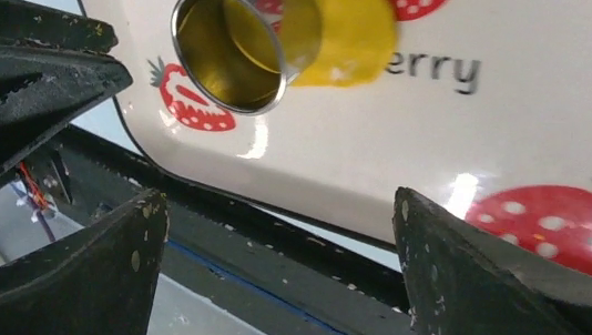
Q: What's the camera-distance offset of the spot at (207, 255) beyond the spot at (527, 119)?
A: 9 inches
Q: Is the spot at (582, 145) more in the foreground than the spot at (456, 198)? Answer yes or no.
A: Yes
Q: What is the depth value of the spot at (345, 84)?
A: 9 inches
